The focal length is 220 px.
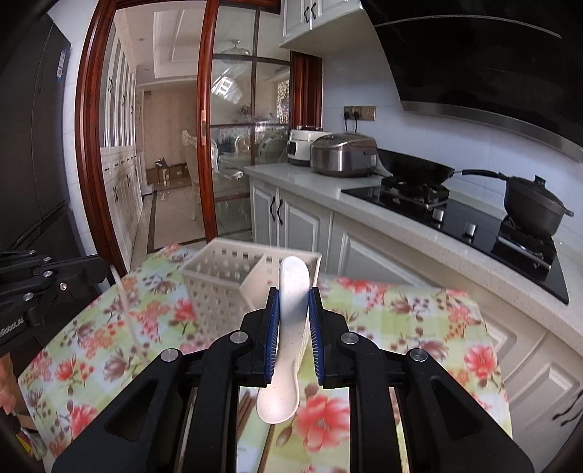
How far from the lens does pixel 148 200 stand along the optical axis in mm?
3526

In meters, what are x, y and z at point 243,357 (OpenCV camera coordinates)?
(-0.018, 0.043, 0.073)

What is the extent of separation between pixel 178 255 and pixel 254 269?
1.245 feet

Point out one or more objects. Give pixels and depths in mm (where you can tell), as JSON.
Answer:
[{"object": "white spoon", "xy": [288, 335], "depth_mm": 122}, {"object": "chopstick", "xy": [128, 309], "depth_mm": 344}, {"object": "glass sliding door", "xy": [233, 146]}]

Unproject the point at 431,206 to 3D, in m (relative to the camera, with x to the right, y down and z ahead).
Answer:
(0.462, -0.115, 0.642)

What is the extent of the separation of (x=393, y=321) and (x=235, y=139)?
55.32 inches

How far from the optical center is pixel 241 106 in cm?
127.4

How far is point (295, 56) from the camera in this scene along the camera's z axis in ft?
4.024

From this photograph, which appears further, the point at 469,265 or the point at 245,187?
the point at 245,187

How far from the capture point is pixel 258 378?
0.219ft

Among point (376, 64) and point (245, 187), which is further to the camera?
point (245, 187)

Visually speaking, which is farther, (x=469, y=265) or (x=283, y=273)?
(x=469, y=265)

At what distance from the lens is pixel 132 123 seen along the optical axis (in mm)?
2320

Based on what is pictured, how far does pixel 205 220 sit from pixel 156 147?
4633 millimetres

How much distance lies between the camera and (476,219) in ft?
1.869

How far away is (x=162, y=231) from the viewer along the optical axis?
2362 mm

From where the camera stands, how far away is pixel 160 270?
474 mm

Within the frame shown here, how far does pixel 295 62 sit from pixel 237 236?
4.551 feet
